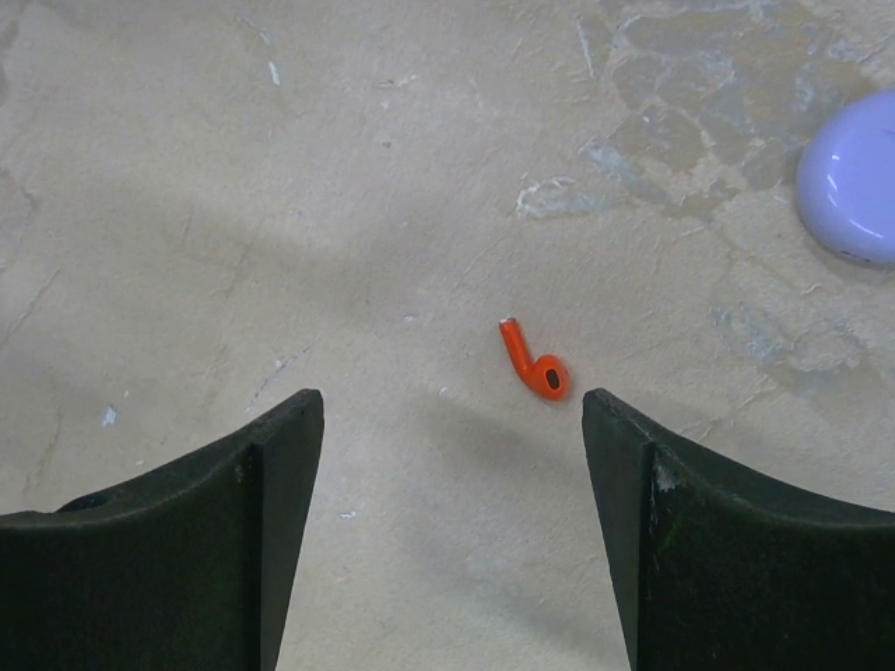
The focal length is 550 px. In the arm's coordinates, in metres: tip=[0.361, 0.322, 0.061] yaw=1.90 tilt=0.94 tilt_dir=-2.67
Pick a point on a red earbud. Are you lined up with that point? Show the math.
Red earbud: pixel (546, 376)
Going straight down, the gripper lands at: (478, 391)
Offset right in the picture ≈ 0.024 m
Offset up in the picture ≈ 0.006 m
Picture right, in the arm's axes = (cos(yaw), sin(yaw)) = (cos(1.90), sin(1.90)) = (-0.323, 0.946)
Picture up, in the arm's axes = (-sin(yaw), cos(yaw)) = (-0.946, -0.323)
Move = offset right × picture right + offset up × picture up = 0.024 × (-0.323, 0.946) + 0.006 × (-0.946, -0.323) = (-0.013, 0.021) m
Goal = tip + move = (0.361, 0.322) + (-0.013, 0.021) = (0.348, 0.343) m
Length of the move = √((-0.013)² + 0.021²) = 0.025 m
Lined up (within 0.02 m)? 0.025 ≥ 0.02, so no
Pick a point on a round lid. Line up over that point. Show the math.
Round lid: pixel (846, 167)
Going straight down, the gripper lands at: (478, 391)
Offset right in the picture ≈ 0.110 m
Offset up in the picture ≈ 0.065 m
Picture right, in the arm's axes = (cos(yaw), sin(yaw)) = (cos(1.90), sin(1.90)) = (-0.323, 0.946)
Picture up, in the arm's axes = (-sin(yaw), cos(yaw)) = (-0.946, -0.323)
Move = offset right × picture right + offset up × picture up = 0.110 × (-0.323, 0.946) + 0.065 × (-0.946, -0.323) = (-0.097, 0.083) m
Goal = tip + move = (0.361, 0.322) + (-0.097, 0.083) = (0.264, 0.405) m
Length of the move = √((-0.097)² + 0.083²) = 0.128 m
Lined up to begin with (within 0.02 m)? 0.128 ≥ 0.02, so no
